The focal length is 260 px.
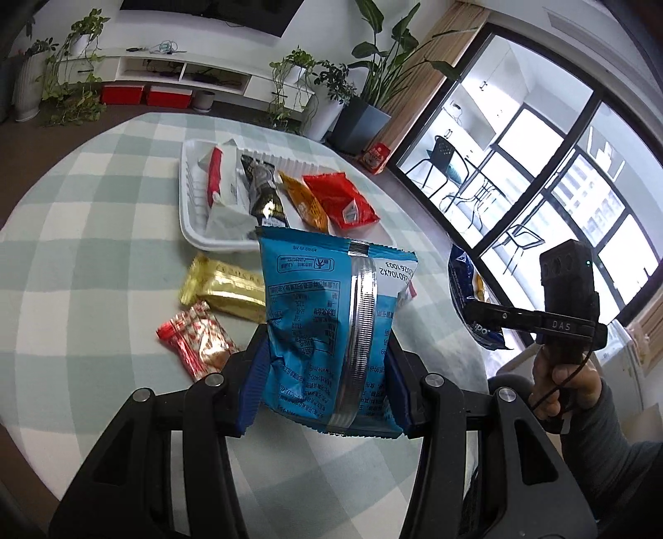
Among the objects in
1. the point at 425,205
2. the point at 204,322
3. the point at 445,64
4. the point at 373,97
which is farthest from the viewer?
the point at 425,205

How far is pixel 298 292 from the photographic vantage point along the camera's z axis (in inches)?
4.17

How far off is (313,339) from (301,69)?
2.581 metres

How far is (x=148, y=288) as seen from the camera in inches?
7.68

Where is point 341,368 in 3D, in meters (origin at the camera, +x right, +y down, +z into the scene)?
(0.006, 0.040, 0.095)

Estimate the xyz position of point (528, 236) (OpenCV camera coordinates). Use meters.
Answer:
(2.617, -0.381, 2.501)

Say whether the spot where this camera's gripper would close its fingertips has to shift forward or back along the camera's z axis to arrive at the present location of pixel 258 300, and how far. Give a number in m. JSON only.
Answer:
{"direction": "forward", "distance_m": 0.095}

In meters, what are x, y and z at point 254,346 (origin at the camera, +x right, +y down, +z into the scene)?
(-0.028, 0.032, 0.095)

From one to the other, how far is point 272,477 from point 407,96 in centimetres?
316.5

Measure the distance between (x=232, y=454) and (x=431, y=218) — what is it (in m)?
2.888

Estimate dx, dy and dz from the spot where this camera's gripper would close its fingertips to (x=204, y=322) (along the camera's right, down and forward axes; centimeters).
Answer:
(-9.9, 1.2, 6.0)

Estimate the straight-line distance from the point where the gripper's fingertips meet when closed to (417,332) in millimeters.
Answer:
258

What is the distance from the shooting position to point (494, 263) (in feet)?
7.935

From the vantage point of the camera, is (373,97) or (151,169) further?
(373,97)

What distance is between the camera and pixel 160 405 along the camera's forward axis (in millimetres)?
62

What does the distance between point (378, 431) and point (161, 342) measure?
177 mm

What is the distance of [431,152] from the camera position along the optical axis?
2.902m

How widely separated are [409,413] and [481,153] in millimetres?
3573

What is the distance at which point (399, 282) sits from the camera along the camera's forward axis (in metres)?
0.108

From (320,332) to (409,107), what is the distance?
3.098 m

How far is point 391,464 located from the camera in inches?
7.62

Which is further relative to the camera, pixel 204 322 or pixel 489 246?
pixel 489 246

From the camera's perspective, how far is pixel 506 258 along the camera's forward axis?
8.686 ft

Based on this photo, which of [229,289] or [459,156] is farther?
[459,156]

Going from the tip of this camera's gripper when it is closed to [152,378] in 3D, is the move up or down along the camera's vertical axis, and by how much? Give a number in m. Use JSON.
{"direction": "down", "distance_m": 0.052}

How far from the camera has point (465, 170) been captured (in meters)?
2.665

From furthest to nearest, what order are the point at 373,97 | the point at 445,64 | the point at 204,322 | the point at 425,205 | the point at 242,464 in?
the point at 425,205 > the point at 373,97 > the point at 445,64 > the point at 204,322 > the point at 242,464
